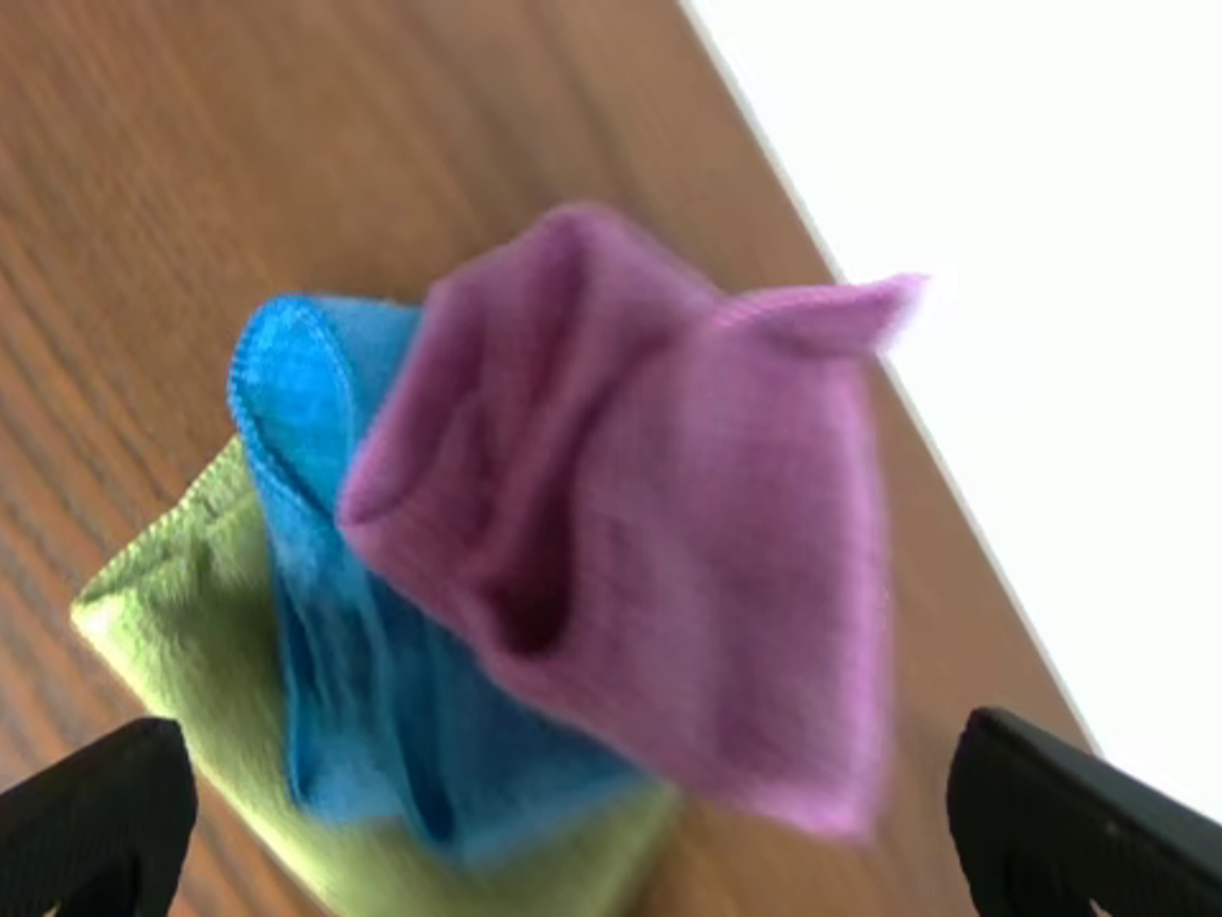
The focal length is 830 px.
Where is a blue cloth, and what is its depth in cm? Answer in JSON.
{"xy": [423, 750], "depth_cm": 17.1}
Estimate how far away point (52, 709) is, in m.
0.190
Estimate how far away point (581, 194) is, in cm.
29.7
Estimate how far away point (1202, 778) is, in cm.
39.1
